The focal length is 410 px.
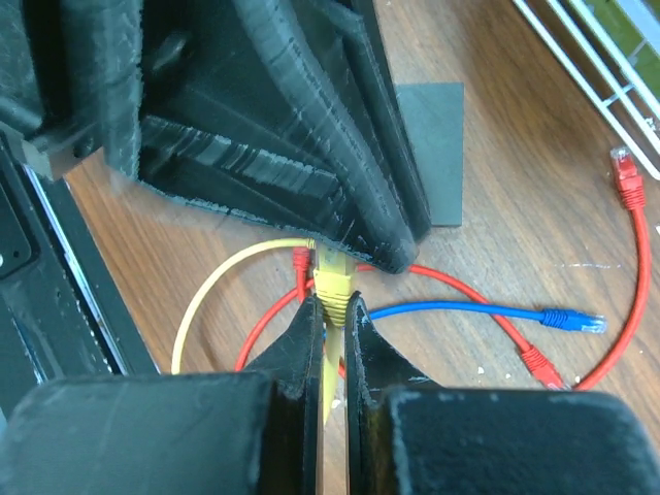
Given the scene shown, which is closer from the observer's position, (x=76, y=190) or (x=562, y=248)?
(x=562, y=248)

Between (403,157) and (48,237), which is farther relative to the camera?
(48,237)

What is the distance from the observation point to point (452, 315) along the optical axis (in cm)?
30.3

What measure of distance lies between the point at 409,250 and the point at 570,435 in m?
0.091

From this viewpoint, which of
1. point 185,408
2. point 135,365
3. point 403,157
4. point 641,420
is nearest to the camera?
point 185,408

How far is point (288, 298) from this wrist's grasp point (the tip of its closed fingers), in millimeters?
174

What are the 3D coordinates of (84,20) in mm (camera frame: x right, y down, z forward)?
(-51, -47, 81)

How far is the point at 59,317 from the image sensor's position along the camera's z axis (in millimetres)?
351

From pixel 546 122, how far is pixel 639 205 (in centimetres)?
8.6

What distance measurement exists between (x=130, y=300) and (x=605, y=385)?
377mm

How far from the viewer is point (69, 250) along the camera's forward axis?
35.5 cm

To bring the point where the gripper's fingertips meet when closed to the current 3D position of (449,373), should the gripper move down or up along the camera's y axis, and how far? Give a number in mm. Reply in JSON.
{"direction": "down", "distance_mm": 72}

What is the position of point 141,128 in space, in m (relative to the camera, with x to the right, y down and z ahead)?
(-0.046, -0.029, 0.093)

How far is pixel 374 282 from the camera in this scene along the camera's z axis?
312mm

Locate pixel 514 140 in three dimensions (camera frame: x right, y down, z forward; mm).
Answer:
(129, -83, 296)

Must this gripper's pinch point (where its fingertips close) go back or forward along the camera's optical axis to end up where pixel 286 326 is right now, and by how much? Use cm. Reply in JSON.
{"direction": "forward", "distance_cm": 17.3}

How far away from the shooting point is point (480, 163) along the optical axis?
11.80 inches

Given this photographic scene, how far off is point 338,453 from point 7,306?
31.6 cm

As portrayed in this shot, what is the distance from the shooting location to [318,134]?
95 mm

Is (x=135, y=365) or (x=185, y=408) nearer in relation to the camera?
(x=185, y=408)

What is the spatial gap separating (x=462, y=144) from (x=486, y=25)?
0.101 m

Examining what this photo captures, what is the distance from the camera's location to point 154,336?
34.0 cm

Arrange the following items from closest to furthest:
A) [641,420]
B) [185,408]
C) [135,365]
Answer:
[185,408] < [641,420] < [135,365]

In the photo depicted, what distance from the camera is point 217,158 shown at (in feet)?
0.352

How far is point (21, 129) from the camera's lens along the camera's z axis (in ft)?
0.277

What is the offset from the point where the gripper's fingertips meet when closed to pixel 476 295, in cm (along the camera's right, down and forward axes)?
(10.2, 1.2, 14.3)

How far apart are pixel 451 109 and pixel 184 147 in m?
0.221
